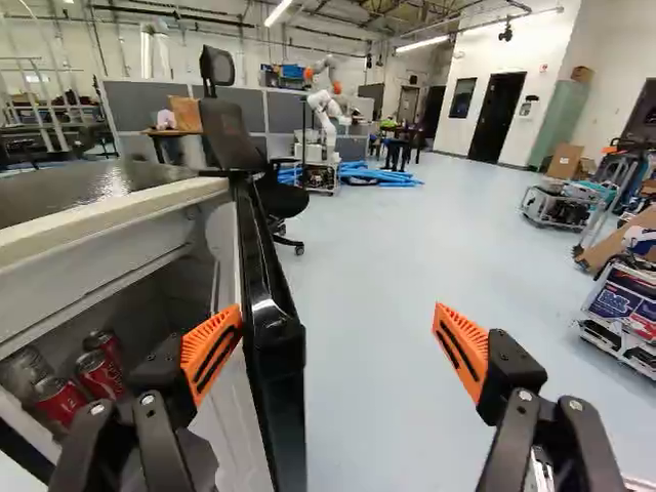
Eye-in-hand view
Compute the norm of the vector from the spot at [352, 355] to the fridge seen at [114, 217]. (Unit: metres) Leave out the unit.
0.970
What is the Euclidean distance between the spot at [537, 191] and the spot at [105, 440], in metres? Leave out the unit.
3.549
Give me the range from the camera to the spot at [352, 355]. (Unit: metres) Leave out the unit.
1.079
